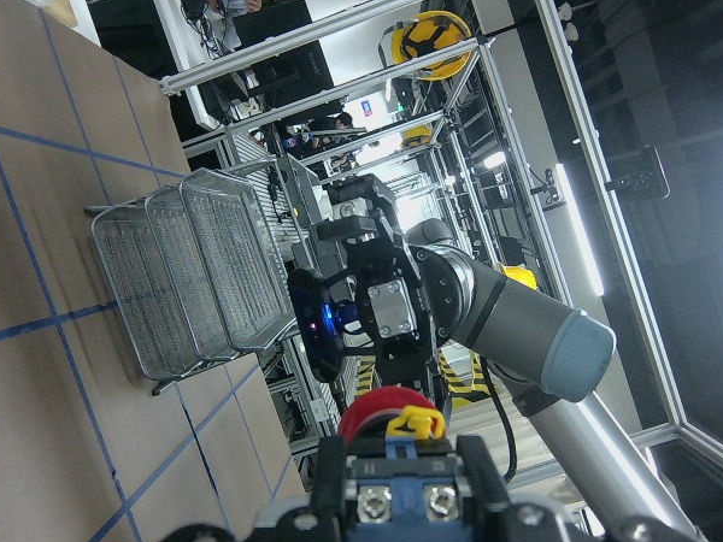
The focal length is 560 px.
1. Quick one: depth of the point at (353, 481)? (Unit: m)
0.119 metres.
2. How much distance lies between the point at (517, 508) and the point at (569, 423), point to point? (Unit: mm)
501 millimetres.
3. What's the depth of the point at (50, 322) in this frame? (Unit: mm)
645 millimetres.
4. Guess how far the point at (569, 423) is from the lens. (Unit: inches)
22.2 inches.
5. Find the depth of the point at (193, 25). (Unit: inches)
86.7 inches.
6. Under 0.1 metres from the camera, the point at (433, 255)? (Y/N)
N.
